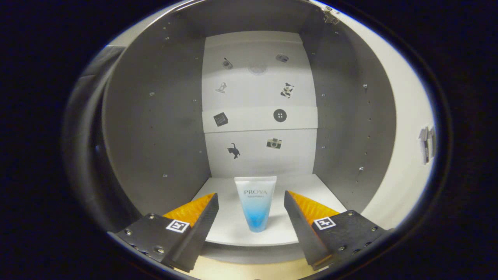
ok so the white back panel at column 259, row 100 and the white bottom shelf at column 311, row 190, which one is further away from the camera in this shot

The white back panel.

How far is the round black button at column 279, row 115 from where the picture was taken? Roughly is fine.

About 0.34m.

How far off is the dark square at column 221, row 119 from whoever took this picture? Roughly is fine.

About 0.35m.

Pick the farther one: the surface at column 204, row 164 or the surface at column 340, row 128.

The surface at column 204, row 164.

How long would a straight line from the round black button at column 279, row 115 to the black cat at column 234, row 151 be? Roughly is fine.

About 0.18m.

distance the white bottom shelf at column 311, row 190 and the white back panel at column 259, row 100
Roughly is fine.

About 0.31m.

